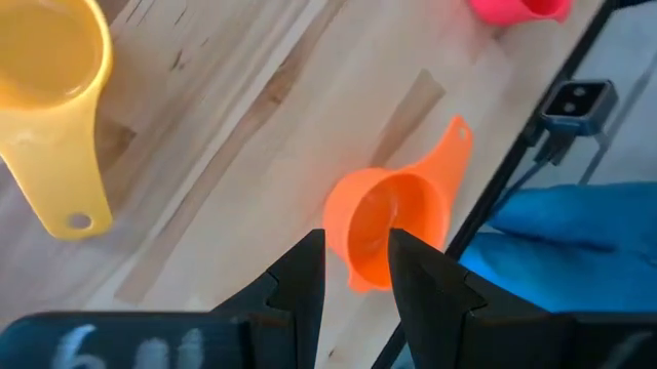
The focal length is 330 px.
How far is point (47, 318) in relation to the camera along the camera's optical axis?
0.035 metres

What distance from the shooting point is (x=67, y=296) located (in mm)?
204

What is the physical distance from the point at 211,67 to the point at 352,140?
0.114 m

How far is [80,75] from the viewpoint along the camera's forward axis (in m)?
0.184

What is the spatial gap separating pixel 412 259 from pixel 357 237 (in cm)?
19.2

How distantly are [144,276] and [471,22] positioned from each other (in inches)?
12.88

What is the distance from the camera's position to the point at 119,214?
8.15 inches

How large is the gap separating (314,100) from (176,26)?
0.326 feet

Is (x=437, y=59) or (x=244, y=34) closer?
(x=244, y=34)

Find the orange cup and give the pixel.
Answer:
(390,221)

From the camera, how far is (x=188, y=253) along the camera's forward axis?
0.229 m

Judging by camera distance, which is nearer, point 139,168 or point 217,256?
point 139,168

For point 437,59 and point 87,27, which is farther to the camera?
point 437,59

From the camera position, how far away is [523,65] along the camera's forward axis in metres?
0.321

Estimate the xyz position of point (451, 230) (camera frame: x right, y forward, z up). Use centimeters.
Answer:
(11.8, 32.5, -4.2)

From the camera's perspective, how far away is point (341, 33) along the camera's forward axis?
0.242 meters

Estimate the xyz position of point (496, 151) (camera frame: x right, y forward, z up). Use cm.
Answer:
(16.5, 32.9, 3.6)

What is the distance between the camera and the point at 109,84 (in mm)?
192
